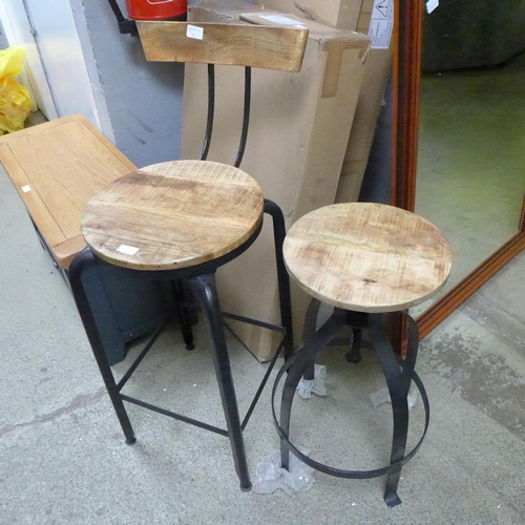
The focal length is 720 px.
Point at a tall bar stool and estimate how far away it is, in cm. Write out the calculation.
Position in the image: (189, 217)
Edges: (132, 441), (217, 25)
Apparent size = √((217 − 132)² + (441 − 25)²) = 425 px
True size ≈ 89.0 cm
Distance = focal length × true size ÷ apparent size = 720 × 89.0 ÷ 425 = 150.8 cm
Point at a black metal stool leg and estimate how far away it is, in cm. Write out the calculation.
Position in the image: (223, 372)
Edges: (204, 275), (246, 489)
Apparent size = √((246 − 204)² + (489 − 275)²) = 218 px
True size ≈ 44.5 cm
Distance = focal length × true size ÷ apparent size = 720 × 44.5 ÷ 218 = 147.0 cm
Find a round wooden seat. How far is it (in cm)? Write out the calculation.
Position in the image: (173, 215)
Edges: (83, 230), (261, 198)
Apparent size = √((261 − 83)² + (230 − 198)²) = 181 px
True size ≈ 37.3 cm
Distance = focal length × true size ÷ apparent size = 720 × 37.3 ÷ 181 = 148.4 cm
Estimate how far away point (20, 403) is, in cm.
198.3
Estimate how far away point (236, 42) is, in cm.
161.1
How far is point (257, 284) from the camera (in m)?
1.981
